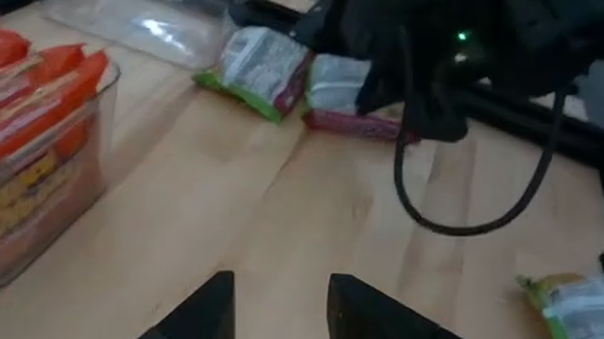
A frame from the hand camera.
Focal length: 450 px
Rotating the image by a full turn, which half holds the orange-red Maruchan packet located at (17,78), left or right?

left

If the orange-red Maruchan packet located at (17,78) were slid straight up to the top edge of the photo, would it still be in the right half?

no

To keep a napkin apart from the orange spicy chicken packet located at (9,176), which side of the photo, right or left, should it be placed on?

right

